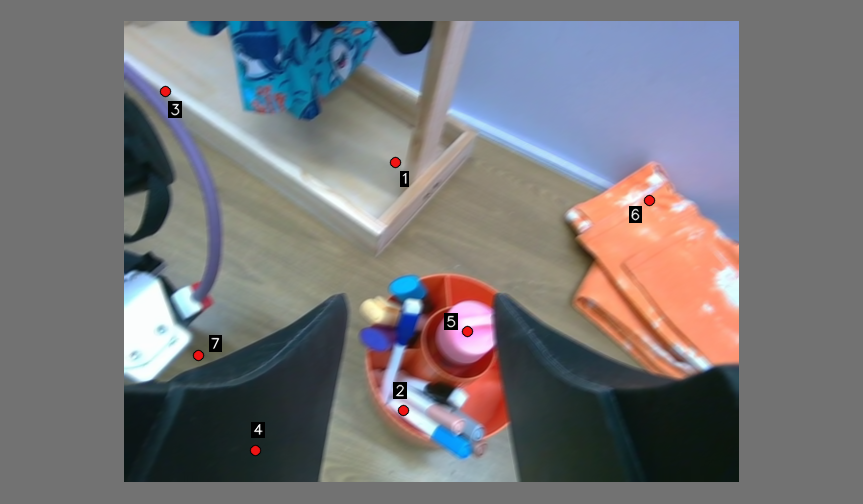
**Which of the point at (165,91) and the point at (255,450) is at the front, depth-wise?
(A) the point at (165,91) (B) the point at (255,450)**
B

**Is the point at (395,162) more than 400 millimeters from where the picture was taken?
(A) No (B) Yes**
B

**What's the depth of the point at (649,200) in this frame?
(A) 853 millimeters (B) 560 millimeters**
B

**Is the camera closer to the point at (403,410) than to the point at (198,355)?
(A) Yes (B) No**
A

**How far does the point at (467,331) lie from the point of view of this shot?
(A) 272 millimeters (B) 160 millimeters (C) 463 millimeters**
A

